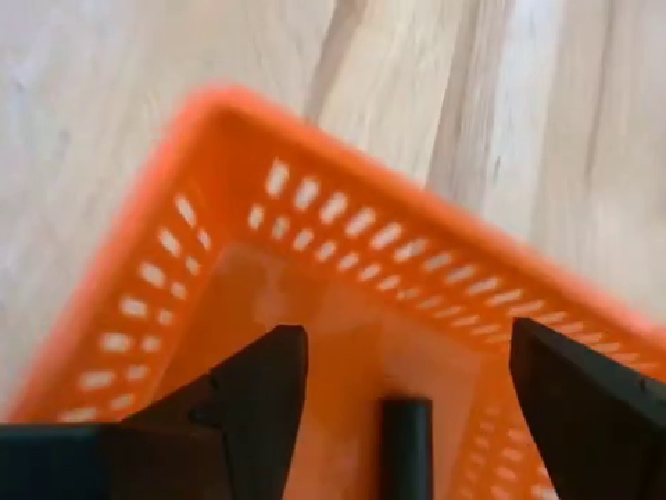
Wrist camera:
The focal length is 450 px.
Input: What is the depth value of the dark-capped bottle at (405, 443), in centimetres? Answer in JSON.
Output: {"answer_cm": 13.0}
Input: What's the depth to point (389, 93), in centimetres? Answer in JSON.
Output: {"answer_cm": 15.6}
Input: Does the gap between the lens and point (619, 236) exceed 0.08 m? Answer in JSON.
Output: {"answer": true}
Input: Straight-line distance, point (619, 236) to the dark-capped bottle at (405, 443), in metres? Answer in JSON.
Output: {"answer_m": 0.126}
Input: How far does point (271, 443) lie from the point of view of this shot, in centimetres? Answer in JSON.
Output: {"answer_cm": 7.9}
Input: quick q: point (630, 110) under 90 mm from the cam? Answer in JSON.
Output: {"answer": false}
